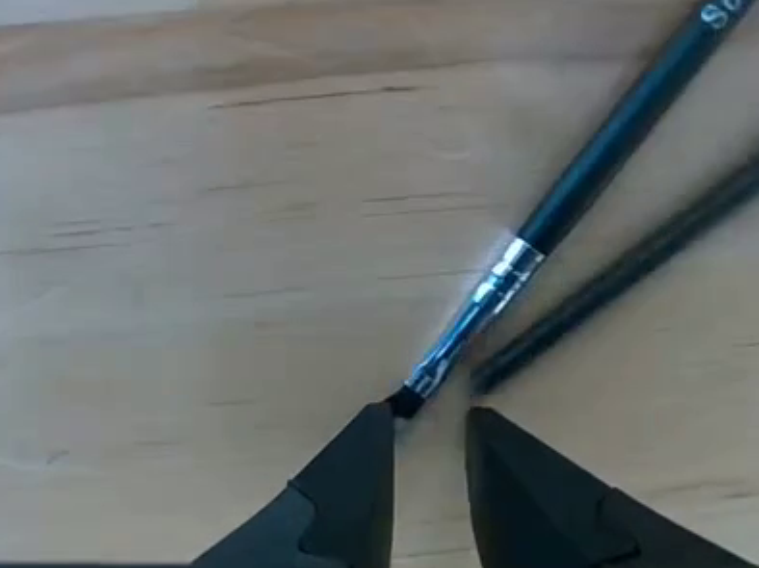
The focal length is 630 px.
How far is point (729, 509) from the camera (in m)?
0.118
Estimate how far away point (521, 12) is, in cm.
8.3
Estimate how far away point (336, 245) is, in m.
0.093
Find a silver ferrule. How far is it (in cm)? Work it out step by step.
Position in the image: (507, 276)
Opposite edges: (415, 391), (531, 247)
Size in pixels = √((531 - 415)² + (391 - 247)²) = 185 px
Physical size ≈ 2.9 cm
Distance from the camera = focal length × physical size / size in pixels = 630 × 2.9 / 185 = 9.9 cm
